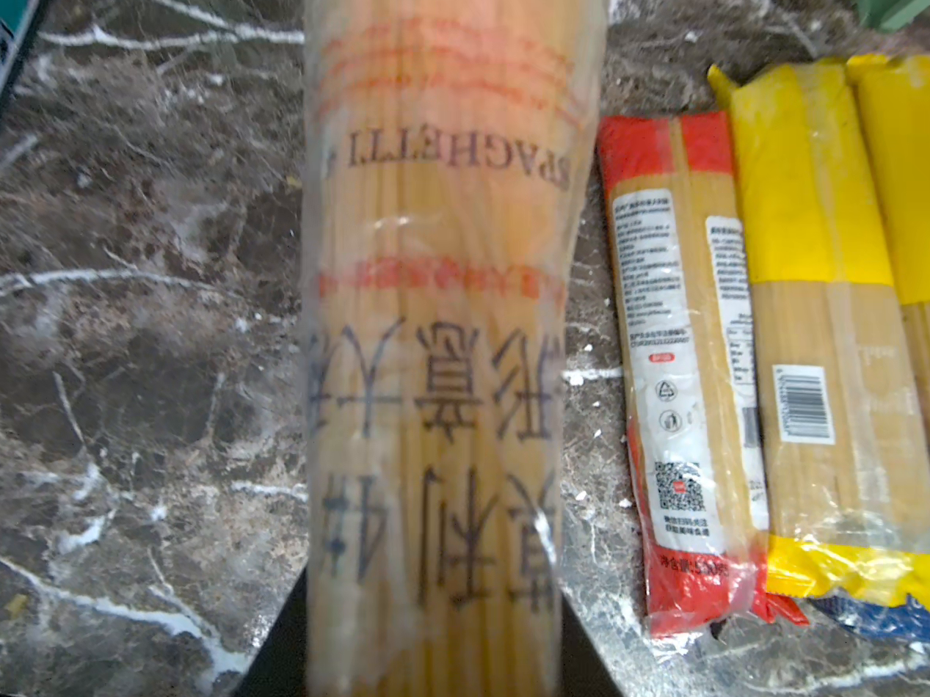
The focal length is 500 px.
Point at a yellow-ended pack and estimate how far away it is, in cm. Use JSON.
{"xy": [855, 533], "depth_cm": 24.7}
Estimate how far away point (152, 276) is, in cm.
30.7
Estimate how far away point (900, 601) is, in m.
0.247
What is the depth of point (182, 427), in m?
0.287
